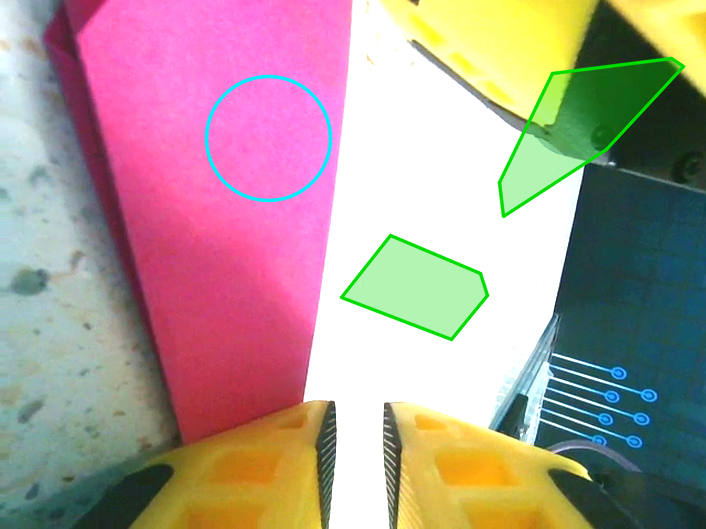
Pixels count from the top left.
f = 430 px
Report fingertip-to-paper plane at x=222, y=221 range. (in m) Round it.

0.05

